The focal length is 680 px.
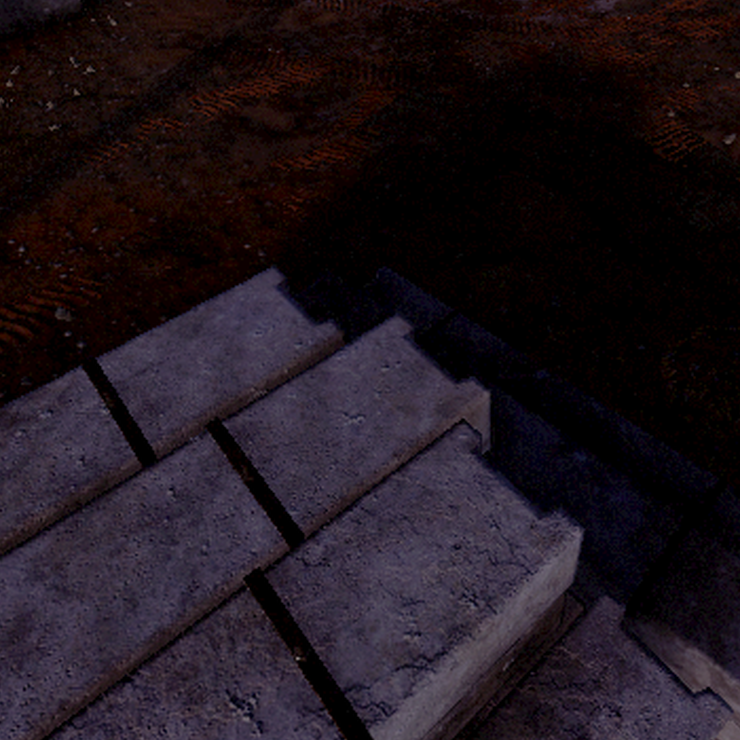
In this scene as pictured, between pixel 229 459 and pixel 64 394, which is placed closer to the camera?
pixel 229 459

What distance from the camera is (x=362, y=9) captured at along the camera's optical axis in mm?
12995

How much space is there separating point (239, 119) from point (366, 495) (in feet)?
30.5

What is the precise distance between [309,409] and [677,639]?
2.24 m

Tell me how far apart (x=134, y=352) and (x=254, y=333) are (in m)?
0.49

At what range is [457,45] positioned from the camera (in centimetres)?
1157

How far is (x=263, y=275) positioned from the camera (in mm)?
3203

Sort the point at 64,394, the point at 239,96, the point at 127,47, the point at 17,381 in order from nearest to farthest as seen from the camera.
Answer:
the point at 64,394
the point at 17,381
the point at 239,96
the point at 127,47

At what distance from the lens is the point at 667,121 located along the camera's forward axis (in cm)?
908

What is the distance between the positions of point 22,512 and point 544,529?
5.72ft

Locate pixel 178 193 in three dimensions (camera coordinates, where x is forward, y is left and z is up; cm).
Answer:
(908, 251, 240)

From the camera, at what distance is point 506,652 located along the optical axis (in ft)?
7.90

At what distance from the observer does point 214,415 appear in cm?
274

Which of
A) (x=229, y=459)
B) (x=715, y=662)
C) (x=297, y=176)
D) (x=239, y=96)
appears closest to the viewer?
(x=229, y=459)

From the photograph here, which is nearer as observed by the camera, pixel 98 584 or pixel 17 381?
pixel 98 584

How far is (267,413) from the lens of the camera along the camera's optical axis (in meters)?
2.69

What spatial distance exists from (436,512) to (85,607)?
109cm

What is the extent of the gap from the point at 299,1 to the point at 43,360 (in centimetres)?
990

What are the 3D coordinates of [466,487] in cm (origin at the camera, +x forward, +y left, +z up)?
(238, -34, -38)

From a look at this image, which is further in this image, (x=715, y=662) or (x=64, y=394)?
(x=715, y=662)

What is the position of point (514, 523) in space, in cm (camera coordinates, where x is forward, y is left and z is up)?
(227, -48, -48)

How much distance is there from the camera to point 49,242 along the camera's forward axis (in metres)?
8.65

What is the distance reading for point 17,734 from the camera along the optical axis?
2117 millimetres
